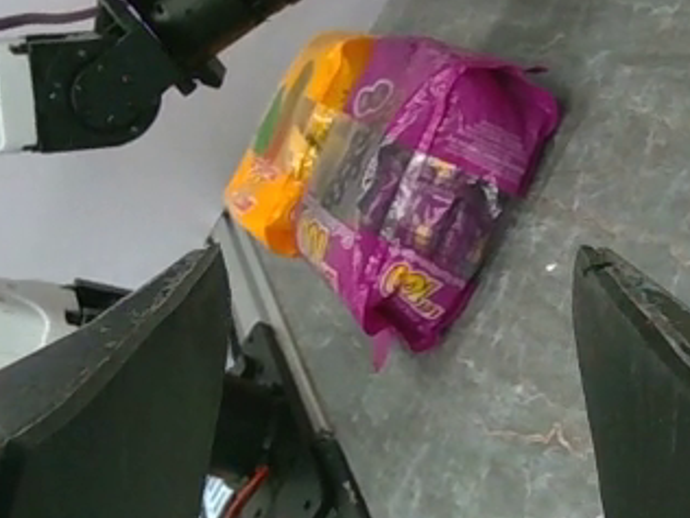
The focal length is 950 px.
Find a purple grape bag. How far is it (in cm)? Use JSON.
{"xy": [448, 123], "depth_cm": 47.0}
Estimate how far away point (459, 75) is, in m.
0.466
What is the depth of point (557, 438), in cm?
39.6
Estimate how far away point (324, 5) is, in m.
0.825
